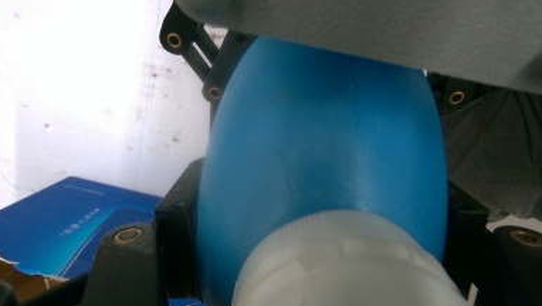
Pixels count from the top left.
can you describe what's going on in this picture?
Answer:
a close-up view shows a rounded blue container with a whitish cap, held between the black parts of a gripper. there's a blue box or booklet with pale writing at the lower left, next to a scuffed white surface. some grey material crosses the top and dark fabric shows on the right.
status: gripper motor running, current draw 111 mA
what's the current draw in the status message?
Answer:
the current draw is 111 mA.
Give me the depth of the white cap at (342,268). Give it in centimetres. Just the number.
Answer:
5
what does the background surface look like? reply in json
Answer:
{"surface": "white with dark marks and scuffs", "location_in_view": "left side"}
Determine the distance from the white cap at (342,268) to the point at (314,148). Give it in centimetres. Just the number.
Answer:
3
Which is farther from the spot the photo was taken from, the point at (183,72) or the point at (403,85)?
Answer:
point at (183,72)
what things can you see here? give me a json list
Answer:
["blue container with a whitish cap", "black gripper parts", "blue box or booklet with pale writing", "grey material", "dark fabric"]
Can you tell how far the point at (307,118) is from the camera? Give it in centimetres. Just the number.
Answer:
7
